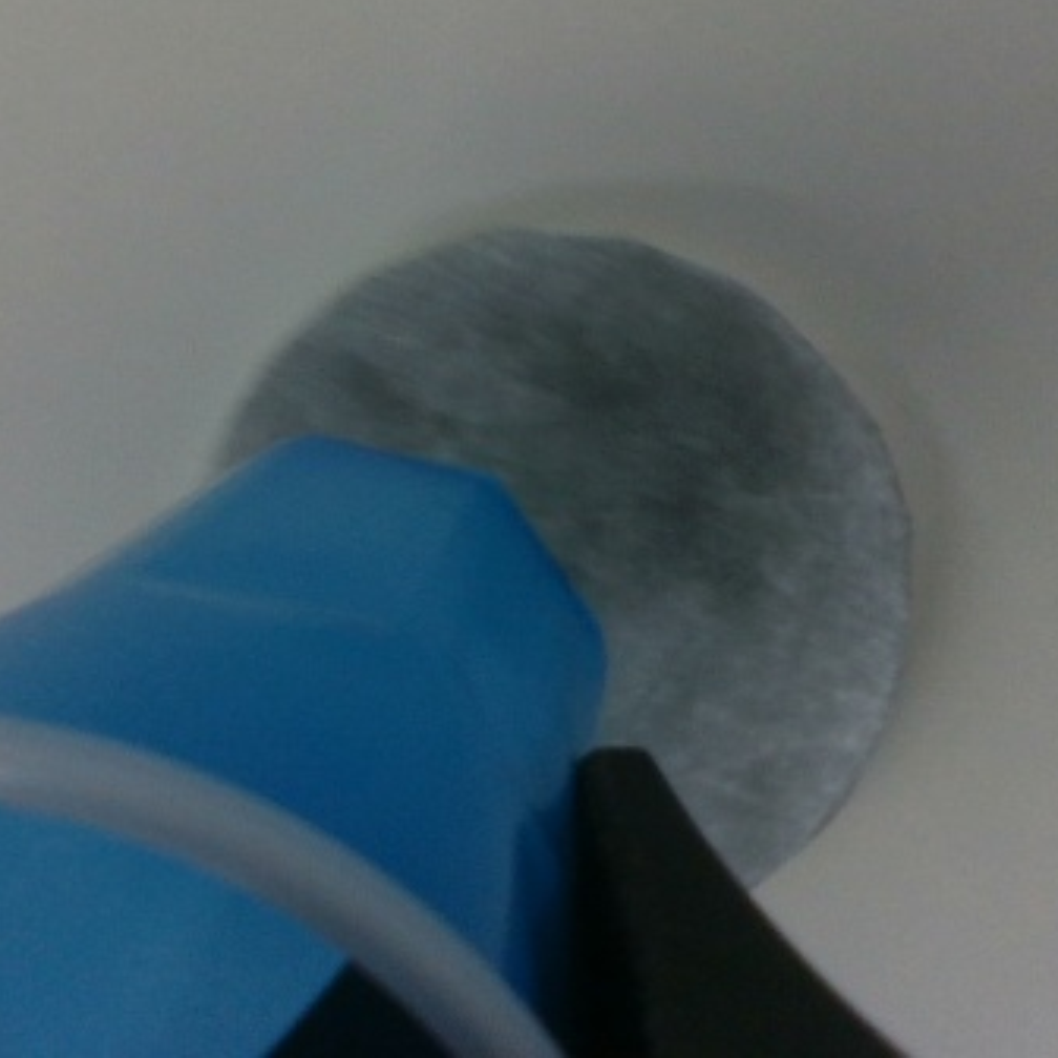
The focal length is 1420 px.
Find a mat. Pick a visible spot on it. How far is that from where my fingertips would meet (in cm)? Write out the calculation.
Where the fingertips would meet: pixel (542, 882), depth ~ 11.9 cm
Mat: pixel (697, 524), depth ~ 17.7 cm
Forward = object depth - fingertip depth = 17.7 - 11.9 = 5.8 cm
Right of the fingertips ~ 2.3 cm
Down from the fingertips ~ -2.9 cm
Straight-line distance = sqrt(forward**2 + right**2 + down**2) = sqrt(5.8**2 + 2.3**2 + (-2.9)**2) = 6.9 cm
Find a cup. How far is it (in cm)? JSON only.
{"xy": [256, 744], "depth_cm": 12.7}
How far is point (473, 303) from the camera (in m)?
0.18
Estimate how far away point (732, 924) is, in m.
0.09
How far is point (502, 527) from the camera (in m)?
0.18
